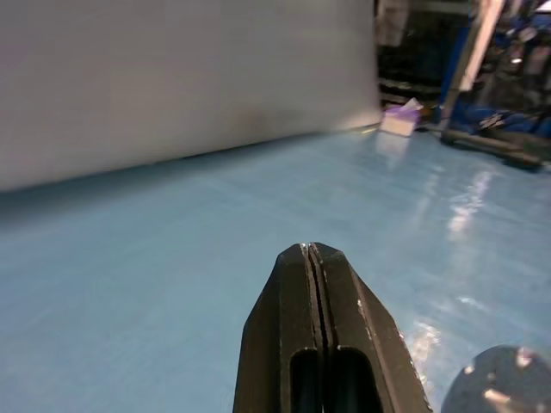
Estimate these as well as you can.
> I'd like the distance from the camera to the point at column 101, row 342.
~229 mm
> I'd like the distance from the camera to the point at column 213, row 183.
~464 mm
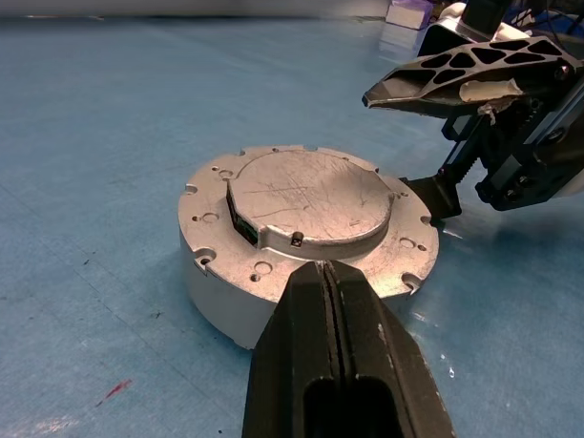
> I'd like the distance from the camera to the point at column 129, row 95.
~293 mm
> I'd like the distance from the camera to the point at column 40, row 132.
~225 mm
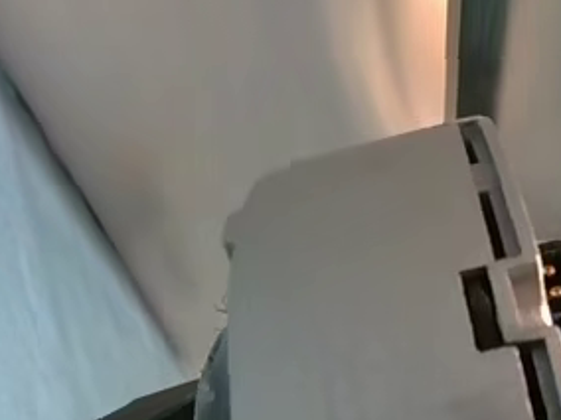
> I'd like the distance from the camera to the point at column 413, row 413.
~71 mm
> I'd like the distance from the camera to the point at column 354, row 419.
~72 mm
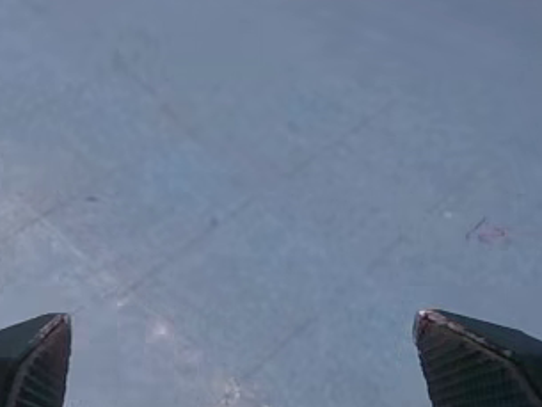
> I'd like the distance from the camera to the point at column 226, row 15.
~296 mm
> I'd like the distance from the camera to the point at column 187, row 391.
~166 mm
